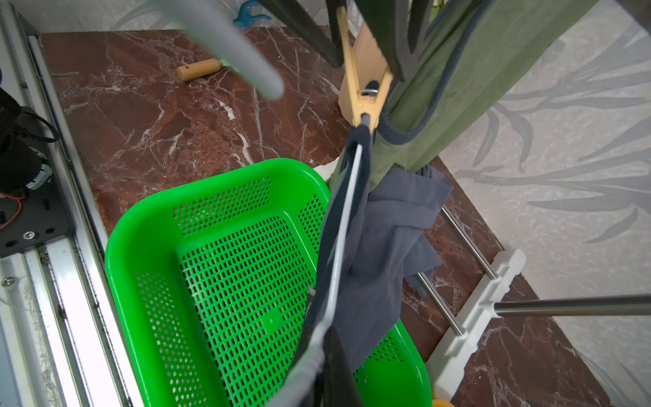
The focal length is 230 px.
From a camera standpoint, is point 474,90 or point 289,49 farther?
point 289,49

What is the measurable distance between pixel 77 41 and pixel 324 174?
0.488 meters

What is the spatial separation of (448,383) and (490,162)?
1.528 feet

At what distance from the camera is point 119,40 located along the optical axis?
432 millimetres

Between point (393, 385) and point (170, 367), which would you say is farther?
point (393, 385)

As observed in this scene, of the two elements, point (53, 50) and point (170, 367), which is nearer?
point (170, 367)

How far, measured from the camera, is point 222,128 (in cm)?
43.4

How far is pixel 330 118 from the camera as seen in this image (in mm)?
540

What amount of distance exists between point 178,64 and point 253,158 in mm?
238

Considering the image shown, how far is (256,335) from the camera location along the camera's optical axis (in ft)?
1.055

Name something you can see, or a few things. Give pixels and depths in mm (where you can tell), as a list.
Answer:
- green basket (218,267): 336 mm
- hanger (347,211)

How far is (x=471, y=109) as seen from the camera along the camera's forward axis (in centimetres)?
36.7

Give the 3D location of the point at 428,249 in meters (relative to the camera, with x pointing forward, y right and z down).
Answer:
(0.450, 0.217, 0.081)

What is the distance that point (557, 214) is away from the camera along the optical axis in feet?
1.621

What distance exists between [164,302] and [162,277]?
0.033m

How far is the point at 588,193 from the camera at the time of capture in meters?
0.447

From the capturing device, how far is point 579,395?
18.87 inches

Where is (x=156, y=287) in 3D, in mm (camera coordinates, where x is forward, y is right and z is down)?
(268, -190, 90)
